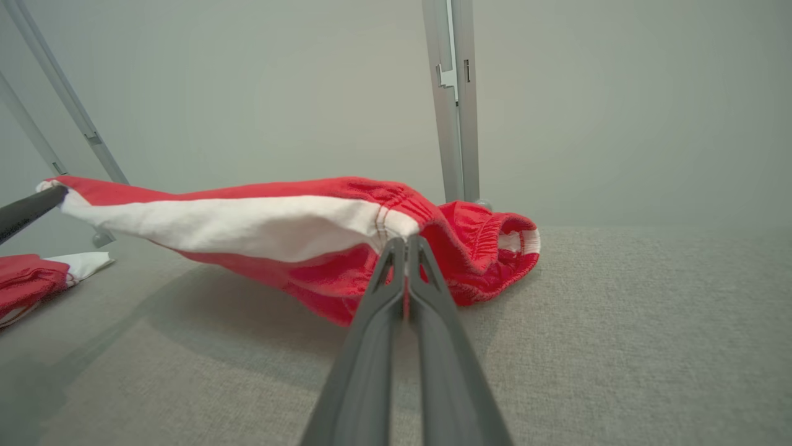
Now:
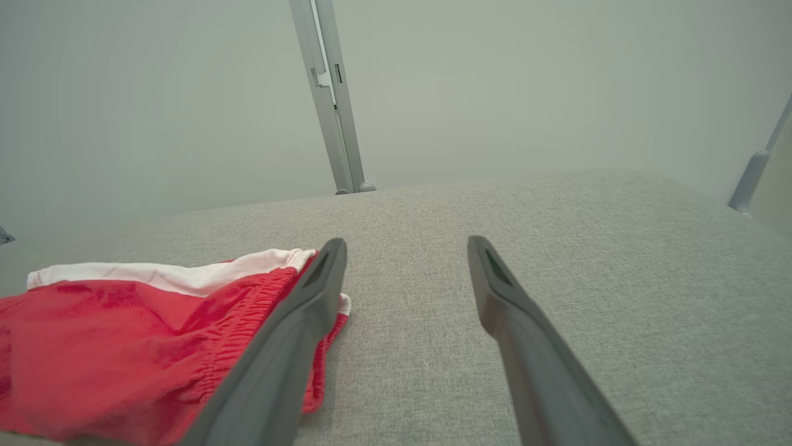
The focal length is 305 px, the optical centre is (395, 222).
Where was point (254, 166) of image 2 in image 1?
[360, 171]
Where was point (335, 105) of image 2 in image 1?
[457, 102]
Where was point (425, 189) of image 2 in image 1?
[595, 238]
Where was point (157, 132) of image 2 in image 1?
[273, 130]
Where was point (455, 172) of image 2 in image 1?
[602, 196]
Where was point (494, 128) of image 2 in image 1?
[672, 143]
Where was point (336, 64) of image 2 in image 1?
[466, 60]
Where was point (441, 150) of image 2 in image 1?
[588, 167]
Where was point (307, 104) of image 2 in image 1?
[425, 105]
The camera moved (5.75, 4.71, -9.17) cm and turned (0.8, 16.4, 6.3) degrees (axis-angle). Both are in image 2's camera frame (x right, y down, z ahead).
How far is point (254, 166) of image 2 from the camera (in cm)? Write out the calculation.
Same point in image 1: (360, 171)
Lens distortion: small
Corrected for the turn = (360, 171) rotated by (-0.8, -16.4, -6.3) degrees = (260, 181)
Parallax in y = 181 - 166 = 15 px
Pixels from centre = 181 - 222 = -41 px
Depth = (focal length · move down - pixels from centre · move ahead) / parallax = (305 · 4.71 - (-41) · (-9.17)) / 15 = (1436.55 - 375.97) / 15 = 1060.58 / 15 = 70.7 cm
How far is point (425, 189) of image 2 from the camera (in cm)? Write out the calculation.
Same point in image 1: (595, 238)
Lens distortion: small
Corrected for the turn = (595, 238) rotated by (-0.8, -16.4, -6.3) degrees = (488, 225)
Parallax in x = 488 - 425 = 63 px
Pixels from centre = 488 - 395 = 93 px
Depth = (focal length · move right - pixels from centre · move ahead) / parallax = (305 · 5.75 - 93 · (-9.17)) / 63 = (1753.75 - (-852.81)) / 63 = 2606.56 / 63 = 41.4 cm
